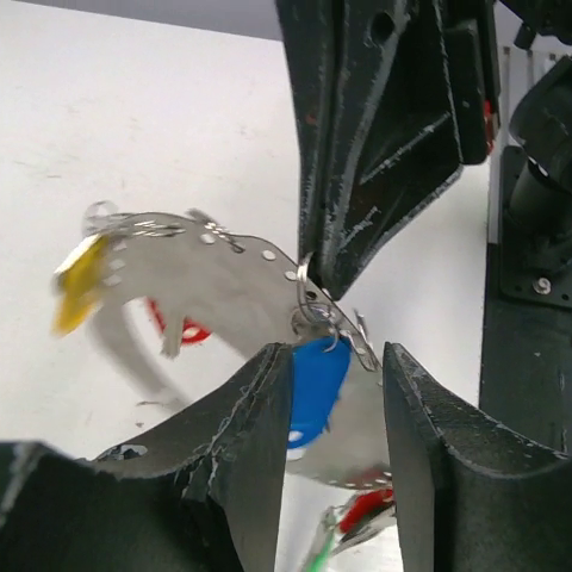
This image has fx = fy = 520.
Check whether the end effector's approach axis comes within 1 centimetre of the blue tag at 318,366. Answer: nope
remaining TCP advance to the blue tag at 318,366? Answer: 0.013 metres
